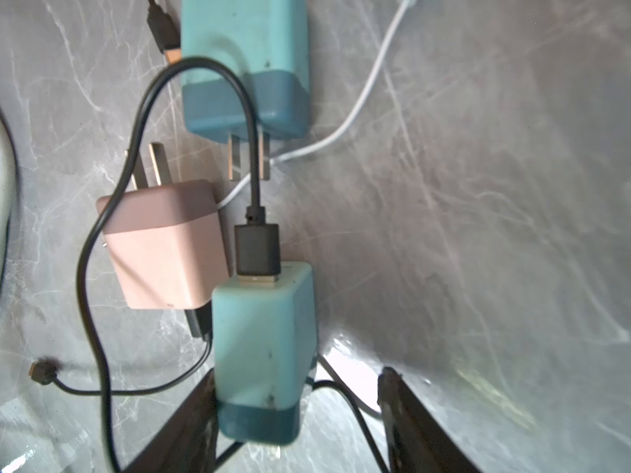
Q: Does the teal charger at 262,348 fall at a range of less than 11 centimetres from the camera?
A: Yes
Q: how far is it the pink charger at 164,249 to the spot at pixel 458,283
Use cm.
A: About 10.7 centimetres
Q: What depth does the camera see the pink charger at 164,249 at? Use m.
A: About 0.095 metres
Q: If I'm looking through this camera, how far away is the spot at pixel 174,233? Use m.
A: About 0.093 metres
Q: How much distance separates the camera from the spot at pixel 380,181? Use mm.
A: About 100 millimetres
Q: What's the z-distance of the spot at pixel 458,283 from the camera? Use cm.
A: About 9.8 centimetres
